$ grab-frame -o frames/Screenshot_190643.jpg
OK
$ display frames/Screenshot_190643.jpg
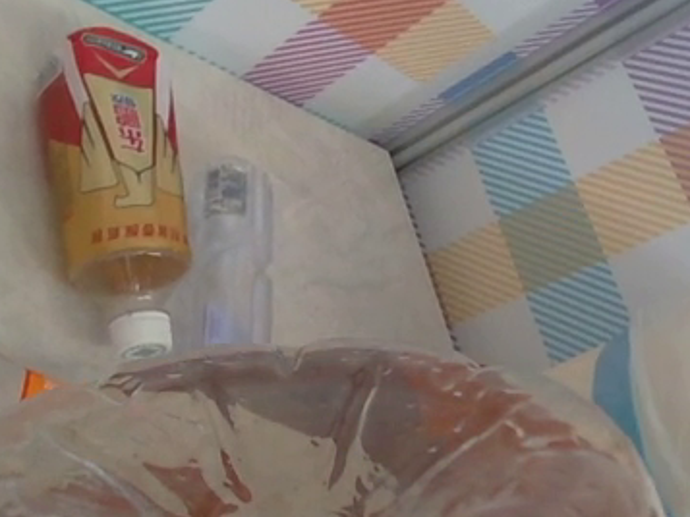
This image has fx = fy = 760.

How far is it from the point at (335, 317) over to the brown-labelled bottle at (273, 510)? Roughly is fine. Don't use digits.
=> fifty-two centimetres
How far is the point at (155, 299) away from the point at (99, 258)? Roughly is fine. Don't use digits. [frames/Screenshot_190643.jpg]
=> four centimetres
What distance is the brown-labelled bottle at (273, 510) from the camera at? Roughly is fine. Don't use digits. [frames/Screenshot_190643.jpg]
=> nine centimetres
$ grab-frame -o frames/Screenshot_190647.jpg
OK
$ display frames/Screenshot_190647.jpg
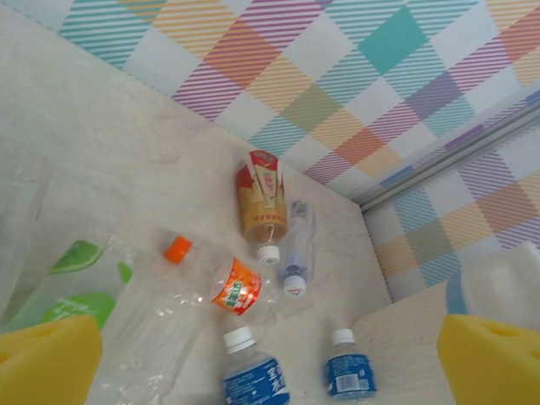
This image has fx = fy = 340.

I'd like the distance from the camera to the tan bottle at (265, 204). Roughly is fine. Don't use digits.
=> forty-nine centimetres
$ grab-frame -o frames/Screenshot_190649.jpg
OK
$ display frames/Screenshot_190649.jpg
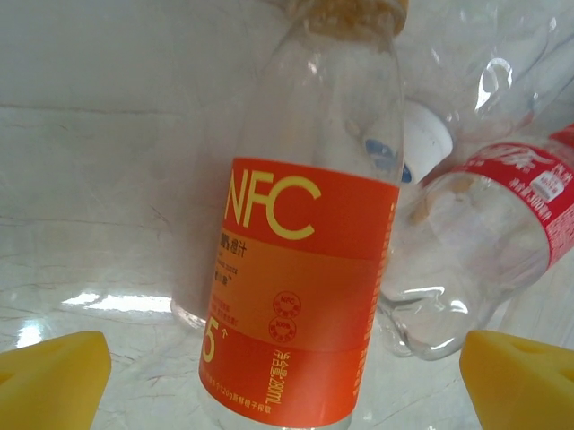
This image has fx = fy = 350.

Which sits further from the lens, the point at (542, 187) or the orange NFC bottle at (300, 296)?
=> the point at (542, 187)
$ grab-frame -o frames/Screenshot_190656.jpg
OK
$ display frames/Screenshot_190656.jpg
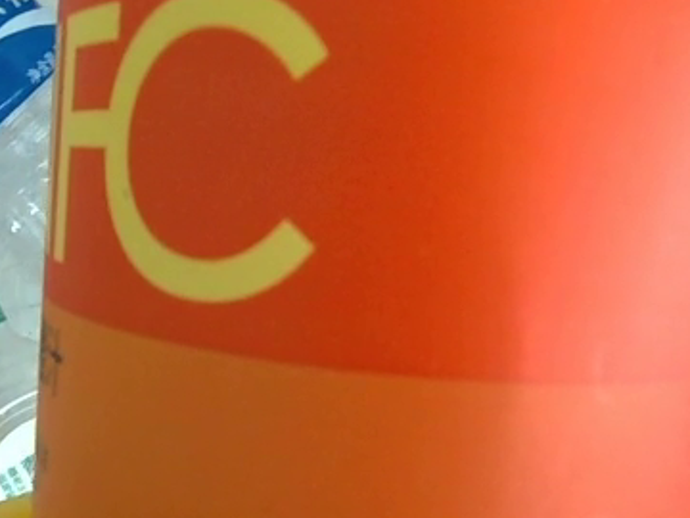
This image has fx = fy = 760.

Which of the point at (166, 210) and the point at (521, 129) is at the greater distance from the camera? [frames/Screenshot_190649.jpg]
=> the point at (521, 129)
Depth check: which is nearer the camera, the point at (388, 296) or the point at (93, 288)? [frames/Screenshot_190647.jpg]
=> the point at (93, 288)
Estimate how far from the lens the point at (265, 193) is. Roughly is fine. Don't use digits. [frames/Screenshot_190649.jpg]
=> ten centimetres
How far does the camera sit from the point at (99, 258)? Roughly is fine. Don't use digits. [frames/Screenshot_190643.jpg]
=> thirty-seven centimetres
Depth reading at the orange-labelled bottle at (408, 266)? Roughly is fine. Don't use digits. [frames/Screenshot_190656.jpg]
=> four centimetres
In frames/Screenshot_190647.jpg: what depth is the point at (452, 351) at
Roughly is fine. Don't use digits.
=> nine centimetres
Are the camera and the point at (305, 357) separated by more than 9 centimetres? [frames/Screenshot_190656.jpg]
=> no
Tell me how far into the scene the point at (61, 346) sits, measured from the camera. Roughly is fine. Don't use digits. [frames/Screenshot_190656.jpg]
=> five centimetres
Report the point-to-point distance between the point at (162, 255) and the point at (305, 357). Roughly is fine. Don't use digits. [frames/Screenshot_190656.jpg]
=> one centimetre
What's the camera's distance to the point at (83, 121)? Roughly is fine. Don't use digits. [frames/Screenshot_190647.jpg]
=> forty centimetres
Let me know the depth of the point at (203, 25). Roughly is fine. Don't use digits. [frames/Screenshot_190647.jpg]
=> forty-eight centimetres
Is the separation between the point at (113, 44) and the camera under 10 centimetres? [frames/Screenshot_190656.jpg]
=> yes
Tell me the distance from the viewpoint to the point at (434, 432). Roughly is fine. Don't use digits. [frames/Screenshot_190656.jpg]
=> four centimetres
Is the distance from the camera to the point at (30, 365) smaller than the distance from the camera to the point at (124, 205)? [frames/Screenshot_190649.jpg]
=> yes
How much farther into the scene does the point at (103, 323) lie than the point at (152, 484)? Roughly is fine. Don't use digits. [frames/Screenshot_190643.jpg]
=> thirty-two centimetres
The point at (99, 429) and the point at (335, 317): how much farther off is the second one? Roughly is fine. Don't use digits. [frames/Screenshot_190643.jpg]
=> fifty-two centimetres
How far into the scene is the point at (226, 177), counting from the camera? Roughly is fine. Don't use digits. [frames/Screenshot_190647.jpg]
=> fifty-five centimetres
